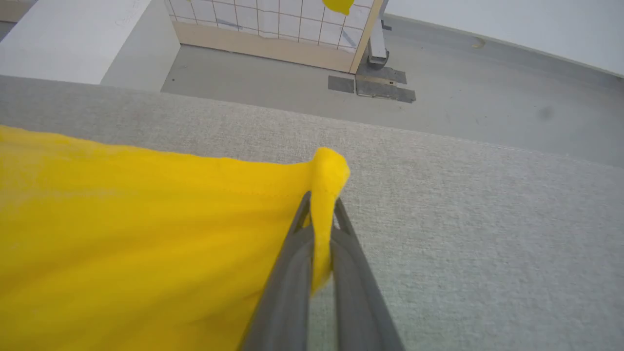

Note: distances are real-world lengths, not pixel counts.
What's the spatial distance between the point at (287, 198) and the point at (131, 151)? It's about 9.3 cm.
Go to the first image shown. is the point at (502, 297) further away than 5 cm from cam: Yes
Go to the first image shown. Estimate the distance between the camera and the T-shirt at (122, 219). 11.2 cm or so.
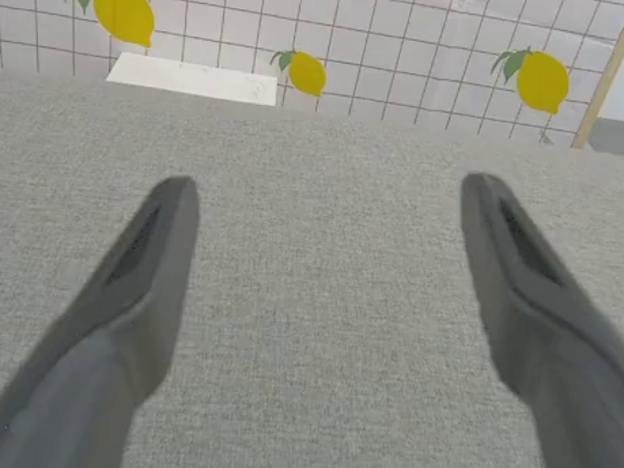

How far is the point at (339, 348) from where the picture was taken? 24.8 cm from the camera.
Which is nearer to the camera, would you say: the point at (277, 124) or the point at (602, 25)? That would be the point at (277, 124).
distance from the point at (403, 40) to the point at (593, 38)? Somewhere around 26.6 cm.
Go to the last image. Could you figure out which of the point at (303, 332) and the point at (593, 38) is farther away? the point at (593, 38)
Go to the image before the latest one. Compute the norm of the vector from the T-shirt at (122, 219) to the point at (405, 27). That's roughly 88.6 cm.
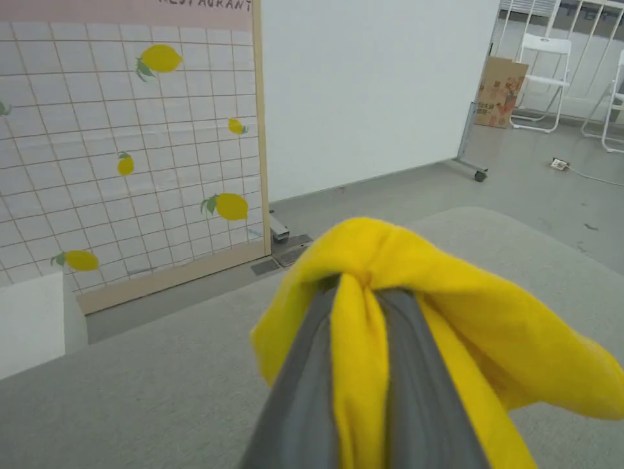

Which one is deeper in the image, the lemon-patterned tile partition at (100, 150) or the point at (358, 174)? The more distant is the point at (358, 174).
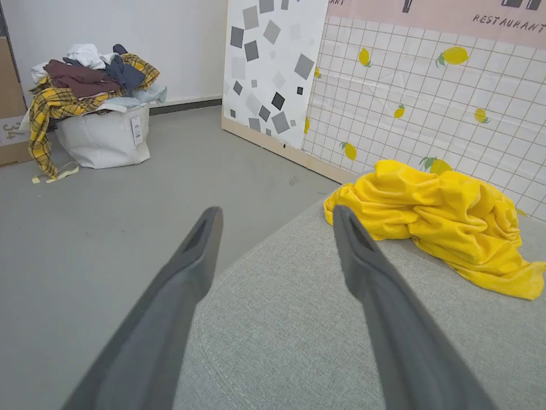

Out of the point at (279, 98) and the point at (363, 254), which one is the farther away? The point at (279, 98) is further.
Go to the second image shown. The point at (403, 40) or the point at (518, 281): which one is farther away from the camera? The point at (403, 40), it's more distant.
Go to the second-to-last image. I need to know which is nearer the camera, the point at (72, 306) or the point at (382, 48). Should be the point at (72, 306).
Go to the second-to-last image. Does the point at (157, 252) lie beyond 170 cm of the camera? No
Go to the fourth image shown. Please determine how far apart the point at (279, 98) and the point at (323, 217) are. Somewhere around 98.1 cm.
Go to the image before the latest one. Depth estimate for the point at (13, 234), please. It's roughly 64.5 cm from the lens.
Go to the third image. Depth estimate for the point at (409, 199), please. Around 141.9 cm.
